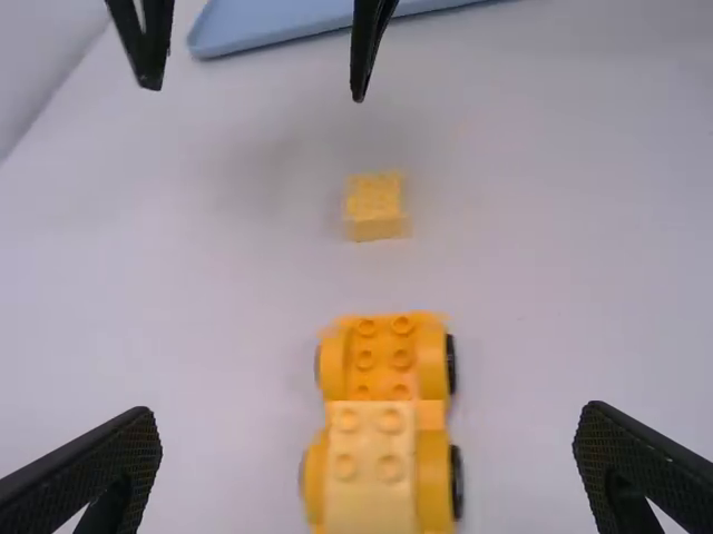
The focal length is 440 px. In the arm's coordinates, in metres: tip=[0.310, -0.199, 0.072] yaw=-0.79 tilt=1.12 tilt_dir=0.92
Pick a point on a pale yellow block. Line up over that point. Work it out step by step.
Pale yellow block: pixel (369, 473)
Spot straight below the gripper: (428, 488)
Offset right in the picture: about -0.019 m
Offset up in the picture: about 0.005 m
Picture right, in the arm's axes = (cos(yaw), sin(yaw)) = (cos(-0.79), sin(-0.79)) = (0.704, -0.710)
Picture up, in the arm's axes = (-sin(yaw), cos(yaw)) = (0.710, 0.704)
Move = offset right * picture right + offset up * picture up = -0.019 * (0.704, -0.710) + 0.005 * (0.710, 0.704) = (-0.010, 0.017) m
New position = tip + move = (0.310, -0.199) + (-0.010, 0.017) = (0.300, -0.182) m
Distance to move = sqrt((-0.010)^2 + 0.017^2) = 0.01972 m
Lined up before the move (within 0.02 m)? 0.01972 < 0.02, so yes
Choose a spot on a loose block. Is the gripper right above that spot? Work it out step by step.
Loose block: pixel (377, 207)
Spot straight below the gripper: (428, 488)
Offset right in the picture: about -0.018 m
Offset up in the picture: about 0.148 m
Picture right, in the arm's axes = (cos(yaw), sin(yaw)) = (cos(-0.79), sin(-0.79)) = (0.704, -0.710)
Picture up, in the arm's axes = (-sin(yaw), cos(yaw)) = (0.710, 0.704)
Move = offset right * picture right + offset up * picture up = -0.018 * (0.704, -0.710) + 0.148 * (0.710, 0.704) = (0.092, 0.117) m
New position = tip + move = (0.310, -0.199) + (0.092, 0.117) = (0.402, -0.082) m
Distance to move = sqrt(0.092^2 + 0.117^2) = 0.149 m
Lined up (within 0.02 m)? 0.149 >= 0.02, so no
